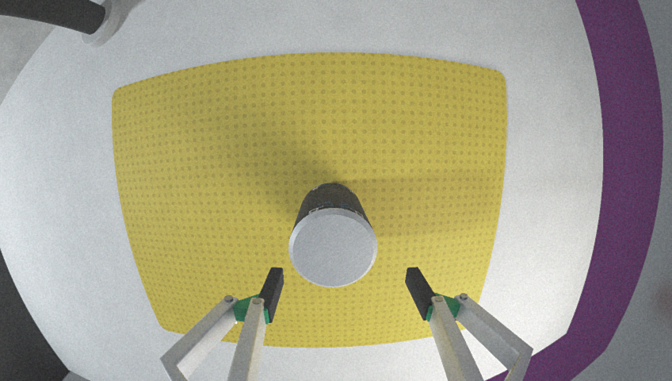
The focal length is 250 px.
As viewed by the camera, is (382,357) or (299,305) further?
(382,357)

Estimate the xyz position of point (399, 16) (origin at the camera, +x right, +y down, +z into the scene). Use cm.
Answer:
(7.9, -21.9, 25.6)

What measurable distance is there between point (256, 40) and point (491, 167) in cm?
35.0

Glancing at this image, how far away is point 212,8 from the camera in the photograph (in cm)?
24.2

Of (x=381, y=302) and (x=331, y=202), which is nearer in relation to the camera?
(x=331, y=202)

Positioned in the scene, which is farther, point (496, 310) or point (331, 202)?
point (496, 310)

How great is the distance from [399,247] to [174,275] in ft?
1.121

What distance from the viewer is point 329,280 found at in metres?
0.205

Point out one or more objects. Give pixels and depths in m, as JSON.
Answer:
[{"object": "can", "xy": [332, 237], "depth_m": 0.196}]

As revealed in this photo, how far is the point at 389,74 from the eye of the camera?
0.271 m

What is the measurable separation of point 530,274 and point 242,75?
568 mm

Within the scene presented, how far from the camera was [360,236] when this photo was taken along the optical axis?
0.196 m

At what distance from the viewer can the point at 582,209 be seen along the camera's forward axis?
330mm

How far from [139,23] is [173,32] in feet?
0.269

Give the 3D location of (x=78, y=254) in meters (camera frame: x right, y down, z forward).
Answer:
(-0.542, 0.134, 0.314)

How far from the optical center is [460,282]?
0.340m

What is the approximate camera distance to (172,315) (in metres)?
0.340

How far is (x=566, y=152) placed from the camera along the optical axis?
303 mm
